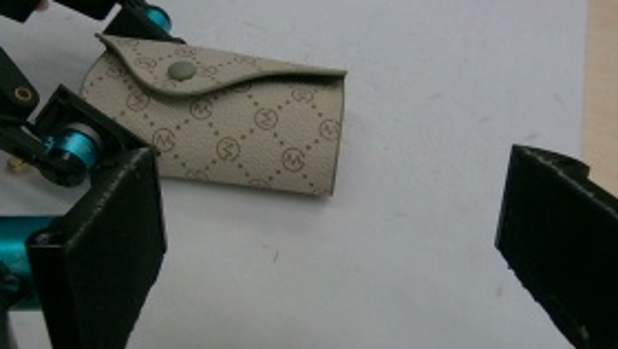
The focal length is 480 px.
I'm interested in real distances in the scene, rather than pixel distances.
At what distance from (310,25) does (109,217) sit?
0.734ft

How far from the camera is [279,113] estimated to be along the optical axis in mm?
184

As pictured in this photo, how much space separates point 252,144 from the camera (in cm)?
18.2

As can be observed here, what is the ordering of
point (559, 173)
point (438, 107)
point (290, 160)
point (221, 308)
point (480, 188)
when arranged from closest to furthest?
point (559, 173)
point (221, 308)
point (290, 160)
point (480, 188)
point (438, 107)

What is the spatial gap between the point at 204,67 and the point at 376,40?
12.5 cm

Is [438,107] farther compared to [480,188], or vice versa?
[438,107]

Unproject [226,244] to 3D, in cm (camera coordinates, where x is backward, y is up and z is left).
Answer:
(-17.1, -2.5, 3.0)

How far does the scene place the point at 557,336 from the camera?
0.159 metres

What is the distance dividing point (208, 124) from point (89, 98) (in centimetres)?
4.6

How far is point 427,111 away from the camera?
0.237m

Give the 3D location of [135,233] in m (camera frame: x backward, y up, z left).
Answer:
(-0.094, -0.012, 0.035)

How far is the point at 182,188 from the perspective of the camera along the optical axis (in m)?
0.187

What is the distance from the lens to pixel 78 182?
16.5cm

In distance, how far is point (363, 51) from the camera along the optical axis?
0.881 ft

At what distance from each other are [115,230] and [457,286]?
12.4 centimetres

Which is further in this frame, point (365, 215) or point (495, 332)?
point (365, 215)

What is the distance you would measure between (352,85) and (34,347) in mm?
179

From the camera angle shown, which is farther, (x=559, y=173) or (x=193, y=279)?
(x=193, y=279)

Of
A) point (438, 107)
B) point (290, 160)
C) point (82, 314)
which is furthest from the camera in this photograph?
point (438, 107)

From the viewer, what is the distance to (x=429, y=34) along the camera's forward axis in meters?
0.290

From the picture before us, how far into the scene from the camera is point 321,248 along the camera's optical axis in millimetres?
174

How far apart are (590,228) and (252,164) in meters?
0.121

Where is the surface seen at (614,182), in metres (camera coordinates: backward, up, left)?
(-0.218, -0.004, -0.136)
